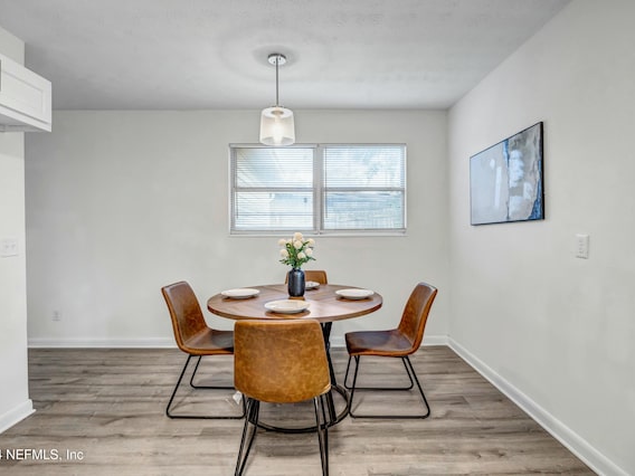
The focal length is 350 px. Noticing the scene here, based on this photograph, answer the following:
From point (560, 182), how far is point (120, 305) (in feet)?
13.2

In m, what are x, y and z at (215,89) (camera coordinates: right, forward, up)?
(-0.93, 3.21, 1.34)

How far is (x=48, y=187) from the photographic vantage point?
374 cm

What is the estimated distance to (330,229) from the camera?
3.86 metres

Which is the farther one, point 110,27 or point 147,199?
point 147,199

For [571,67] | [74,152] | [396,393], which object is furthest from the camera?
[74,152]

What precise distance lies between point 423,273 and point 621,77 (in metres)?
2.46

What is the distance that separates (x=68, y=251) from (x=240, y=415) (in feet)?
8.98

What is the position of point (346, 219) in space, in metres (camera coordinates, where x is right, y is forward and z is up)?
(0.31, 3.88, 0.20)

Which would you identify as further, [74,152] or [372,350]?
[74,152]

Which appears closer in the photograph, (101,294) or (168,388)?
(168,388)

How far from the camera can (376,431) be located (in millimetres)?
2121

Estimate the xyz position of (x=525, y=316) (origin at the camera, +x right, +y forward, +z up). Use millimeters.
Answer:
(1420, 2399, -536)

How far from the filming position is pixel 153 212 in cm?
376

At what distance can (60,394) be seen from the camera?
265 centimetres

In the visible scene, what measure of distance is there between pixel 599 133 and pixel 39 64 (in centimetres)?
376

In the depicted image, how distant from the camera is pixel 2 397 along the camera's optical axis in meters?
2.22

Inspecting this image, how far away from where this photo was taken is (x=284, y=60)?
8.65 feet

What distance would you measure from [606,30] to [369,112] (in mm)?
2263

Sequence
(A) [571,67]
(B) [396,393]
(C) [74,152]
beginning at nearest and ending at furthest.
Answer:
(A) [571,67] → (B) [396,393] → (C) [74,152]

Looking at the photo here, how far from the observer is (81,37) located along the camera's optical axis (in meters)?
2.36

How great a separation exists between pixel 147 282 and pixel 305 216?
183cm

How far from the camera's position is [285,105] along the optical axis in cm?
361
